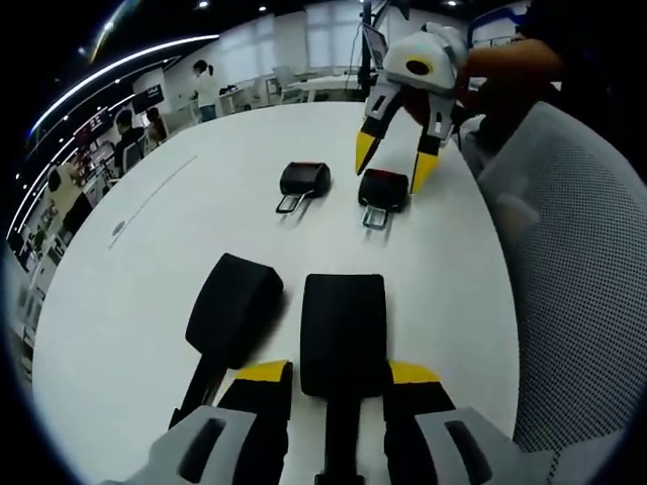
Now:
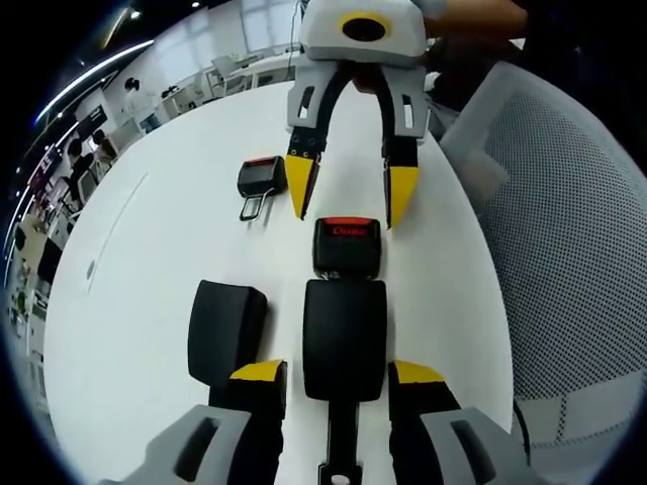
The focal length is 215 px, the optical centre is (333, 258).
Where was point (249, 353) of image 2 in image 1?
[250, 330]
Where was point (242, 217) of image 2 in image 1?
[278, 210]
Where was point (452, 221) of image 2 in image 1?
[479, 251]
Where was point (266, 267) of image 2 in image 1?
[290, 258]
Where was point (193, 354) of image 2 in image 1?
[196, 317]
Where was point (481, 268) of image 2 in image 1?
[501, 300]
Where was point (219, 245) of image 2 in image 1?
[251, 230]
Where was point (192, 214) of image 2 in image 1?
[231, 199]
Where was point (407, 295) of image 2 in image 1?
[423, 312]
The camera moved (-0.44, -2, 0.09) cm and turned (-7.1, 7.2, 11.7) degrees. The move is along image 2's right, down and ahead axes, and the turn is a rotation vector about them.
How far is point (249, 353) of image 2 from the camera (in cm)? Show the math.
Same point in image 1: (250, 330)
Lens distortion: too large to triangulate
Estimated depth ~ 12.8 cm
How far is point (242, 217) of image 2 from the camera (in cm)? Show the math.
Same point in image 1: (278, 210)
Lens distortion: too large to triangulate
Estimated depth ~ 19.9 cm
